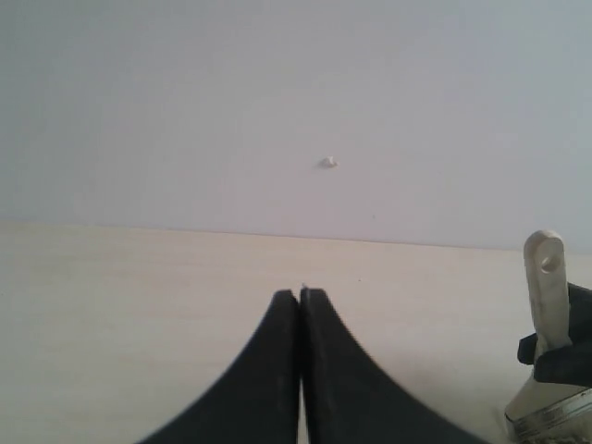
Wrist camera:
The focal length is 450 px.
Range to the spot at column 83, row 21 in centimetres? Leave out the unit.
49.6
farther from camera: the paint brush located at column 546, row 296 than the spot at column 436, row 288? Return a boolean.
False
I'd like the distance from the camera to the spot at column 337, row 173. Give it in centimetres. Leave out the unit.
59.3
